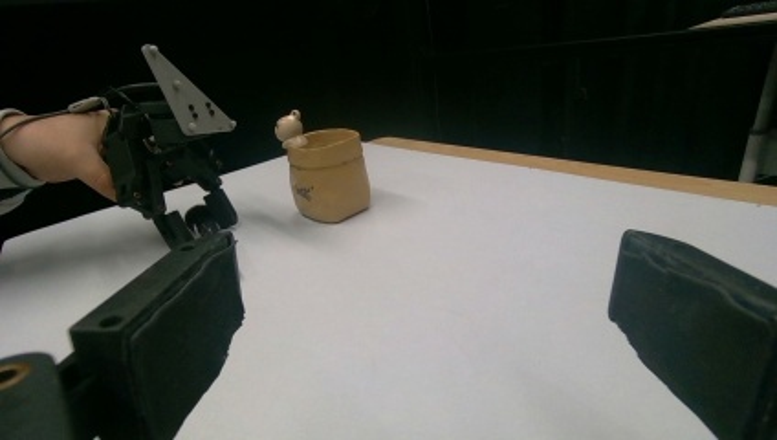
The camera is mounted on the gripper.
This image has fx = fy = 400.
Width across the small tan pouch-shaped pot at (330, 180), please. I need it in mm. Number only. 74
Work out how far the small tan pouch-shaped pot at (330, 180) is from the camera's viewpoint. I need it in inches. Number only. 14.7
